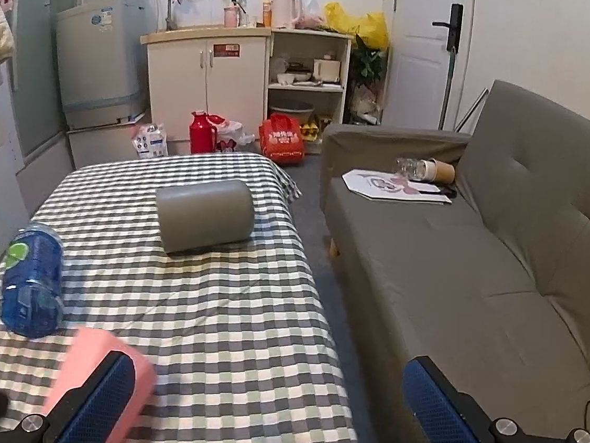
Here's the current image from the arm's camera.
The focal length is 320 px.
**Tell me if the grey cylinder would slide into a 1.7 inches opening without touching the sides.**
No

**hey which is further back, the blue plastic bottle or the grey cylinder**
grey cylinder

**How long is the grey cylinder, as best you can tell? Use inches.**
3.9

